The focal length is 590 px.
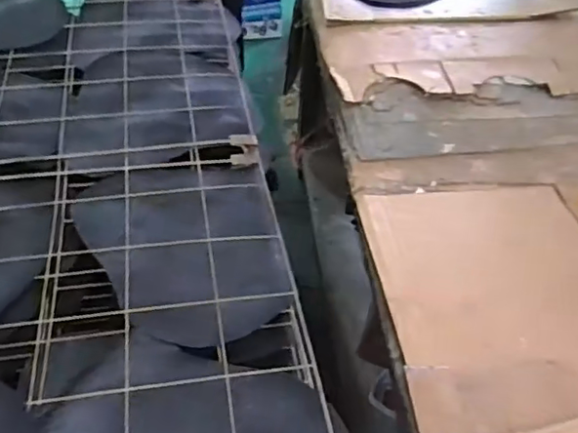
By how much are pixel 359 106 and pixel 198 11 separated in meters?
0.39

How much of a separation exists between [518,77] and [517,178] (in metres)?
0.32

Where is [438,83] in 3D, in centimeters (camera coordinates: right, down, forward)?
(31.0, -27.4, 124.5)

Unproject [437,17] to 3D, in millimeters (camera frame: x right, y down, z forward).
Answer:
(364, -486, 1479)

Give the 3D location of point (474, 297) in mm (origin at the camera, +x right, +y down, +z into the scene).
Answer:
(276, 122, 878)

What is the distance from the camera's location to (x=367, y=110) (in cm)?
121.2

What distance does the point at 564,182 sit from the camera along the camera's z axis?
108.4 centimetres

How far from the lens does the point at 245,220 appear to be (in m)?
0.83

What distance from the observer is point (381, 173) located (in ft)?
3.59

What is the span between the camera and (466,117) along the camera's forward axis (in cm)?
119.7

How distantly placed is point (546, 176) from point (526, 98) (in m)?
0.22

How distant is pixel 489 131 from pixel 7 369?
36.88 inches

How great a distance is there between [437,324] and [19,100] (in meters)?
0.75

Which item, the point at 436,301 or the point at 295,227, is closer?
the point at 436,301

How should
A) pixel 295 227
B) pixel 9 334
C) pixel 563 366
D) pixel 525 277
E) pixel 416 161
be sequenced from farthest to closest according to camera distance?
pixel 295 227 > pixel 416 161 > pixel 525 277 > pixel 563 366 > pixel 9 334

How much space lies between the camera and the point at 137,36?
1.15 meters

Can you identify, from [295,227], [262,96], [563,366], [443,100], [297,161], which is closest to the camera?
[563,366]

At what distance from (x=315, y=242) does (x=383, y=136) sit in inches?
28.90

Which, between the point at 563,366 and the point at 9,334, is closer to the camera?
the point at 9,334

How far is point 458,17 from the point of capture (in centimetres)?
147.9

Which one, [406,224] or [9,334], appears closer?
[9,334]

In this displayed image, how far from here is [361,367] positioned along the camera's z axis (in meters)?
1.42

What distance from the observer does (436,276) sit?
2.964ft
